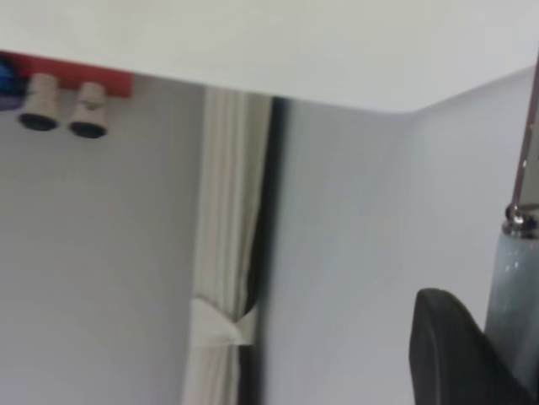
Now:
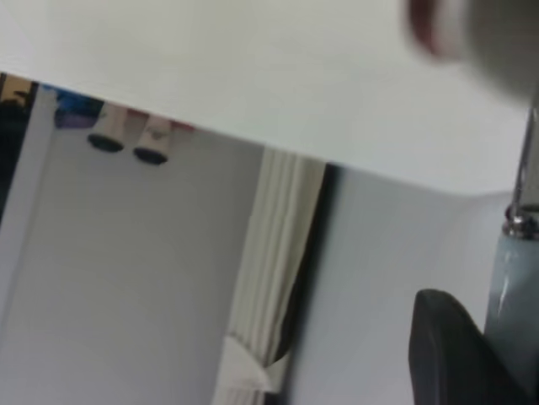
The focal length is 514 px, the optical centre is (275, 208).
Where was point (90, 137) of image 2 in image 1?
[21, 118]
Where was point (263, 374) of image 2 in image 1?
[234, 328]
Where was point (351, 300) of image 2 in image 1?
[310, 241]
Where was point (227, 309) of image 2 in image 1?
[190, 274]
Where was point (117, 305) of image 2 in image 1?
[76, 286]
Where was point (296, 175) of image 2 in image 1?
[240, 128]
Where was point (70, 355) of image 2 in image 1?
[35, 342]
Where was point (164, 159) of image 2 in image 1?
[103, 130]
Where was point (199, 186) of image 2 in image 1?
[143, 154]
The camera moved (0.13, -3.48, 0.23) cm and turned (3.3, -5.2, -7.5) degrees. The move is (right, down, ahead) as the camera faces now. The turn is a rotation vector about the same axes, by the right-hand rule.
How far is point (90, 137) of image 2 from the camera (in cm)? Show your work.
Same point in image 1: (21, 118)
Lens distortion: small
With the camera's turn undone = (21, 118) rotated by (-3.3, 5.2, 7.5) degrees = (90, 123)
Disparity in y = 123 - 137 = -14 px
Pixels from centre = 123 - 208 = -85 px
Depth = (focal length × move down - pixels from centre × move ahead) / disparity = (514 × (-3.48) - (-85) × 0.23) / (-14) = (-1788.72 - (-19.55)) / (-14) = -1769.17 / (-14) = 126.4 cm
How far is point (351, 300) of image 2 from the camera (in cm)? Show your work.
Same point in image 1: (310, 241)
Lens distortion: small
With the camera's turn undone = (310, 241) rotated by (-3.3, 5.2, 7.5) degrees = (351, 279)
Disparity in y = 279 - 300 = -21 px
Pixels from centre = 279 - 208 = 71 px
Depth = (focal length × move down - pixels from centre × move ahead) / disparity = (514 × (-3.48) - 71 × 0.23) / (-21) = (-1788.72 - 16.33) / (-21) = -1805.05 / (-21) = 86.0 cm
